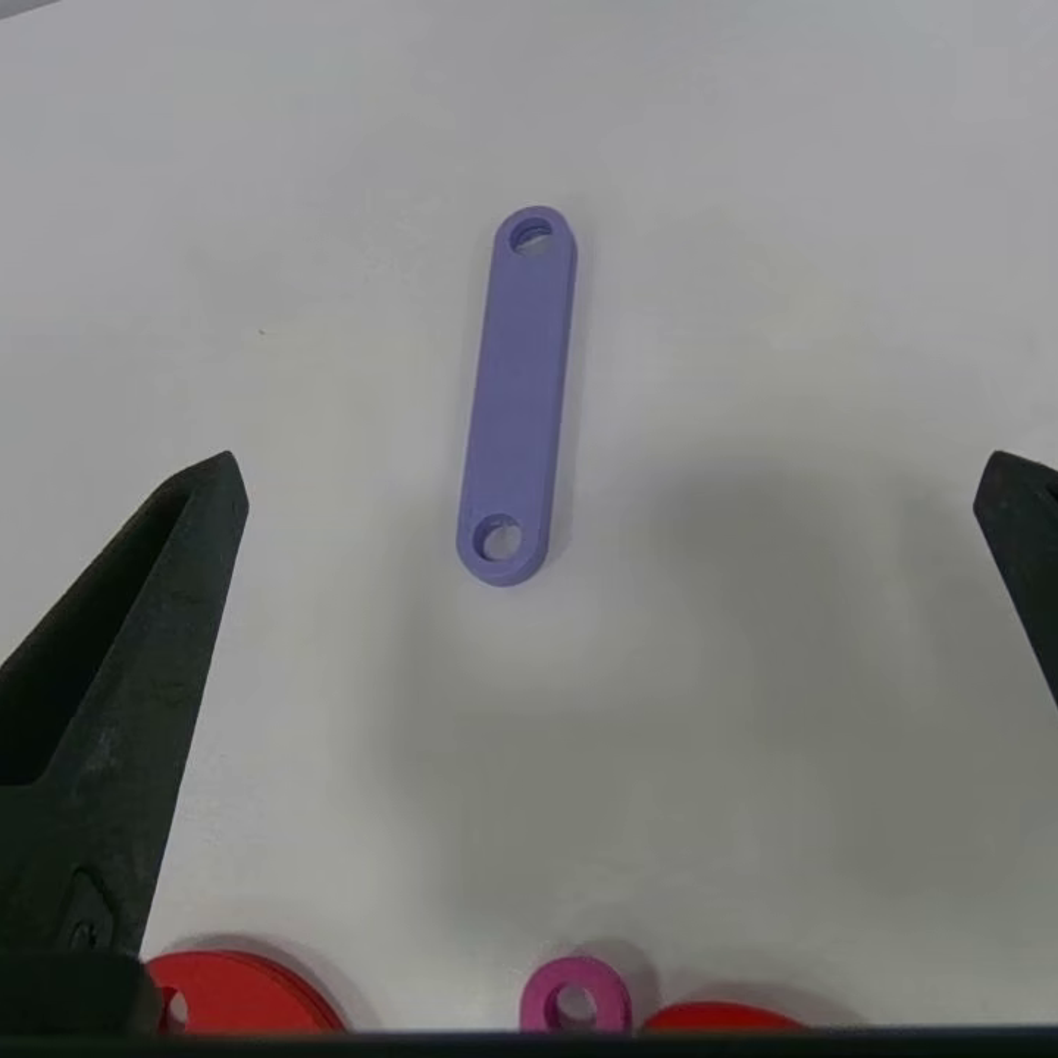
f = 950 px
object width the short purple strip (millimeters): 20
